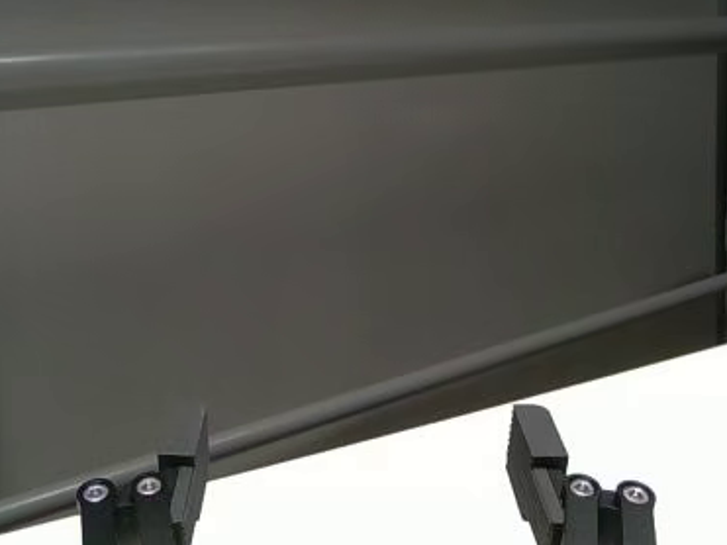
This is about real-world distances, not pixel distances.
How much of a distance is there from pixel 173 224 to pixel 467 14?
1.637 feet

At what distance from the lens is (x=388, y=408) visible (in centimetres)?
99.4

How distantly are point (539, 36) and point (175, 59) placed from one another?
0.413 metres

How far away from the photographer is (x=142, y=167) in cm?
80.6

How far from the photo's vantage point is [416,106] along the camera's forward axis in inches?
39.28

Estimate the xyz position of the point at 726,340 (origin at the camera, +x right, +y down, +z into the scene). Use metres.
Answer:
(0.666, 0.122, 1.461)

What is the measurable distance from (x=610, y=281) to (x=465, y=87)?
0.447 meters

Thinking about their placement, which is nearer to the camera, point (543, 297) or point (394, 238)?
point (394, 238)

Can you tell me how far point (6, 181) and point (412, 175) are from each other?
50.3 cm

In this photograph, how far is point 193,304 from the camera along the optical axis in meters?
0.871

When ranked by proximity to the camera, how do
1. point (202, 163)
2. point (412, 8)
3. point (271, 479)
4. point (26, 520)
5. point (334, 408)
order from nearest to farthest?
point (271, 479) → point (26, 520) → point (334, 408) → point (202, 163) → point (412, 8)

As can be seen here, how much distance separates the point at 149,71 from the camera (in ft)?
1.921

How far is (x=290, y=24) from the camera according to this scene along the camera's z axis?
2.894ft

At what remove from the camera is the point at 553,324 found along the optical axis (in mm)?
1224

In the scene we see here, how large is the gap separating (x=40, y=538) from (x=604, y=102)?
106.2 centimetres

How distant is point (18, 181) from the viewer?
2.428 ft

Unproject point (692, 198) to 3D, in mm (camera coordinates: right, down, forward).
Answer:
(574, -130, 1366)

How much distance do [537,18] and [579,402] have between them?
0.768m

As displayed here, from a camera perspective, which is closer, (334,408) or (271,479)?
(271,479)

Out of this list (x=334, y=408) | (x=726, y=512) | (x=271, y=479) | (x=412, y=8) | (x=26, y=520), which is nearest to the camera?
(x=726, y=512)

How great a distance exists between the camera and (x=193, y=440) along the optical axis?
15.8cm

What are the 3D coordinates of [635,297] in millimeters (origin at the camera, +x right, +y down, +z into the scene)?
(458, 39, 1327)

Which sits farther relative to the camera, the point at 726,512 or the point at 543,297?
the point at 543,297
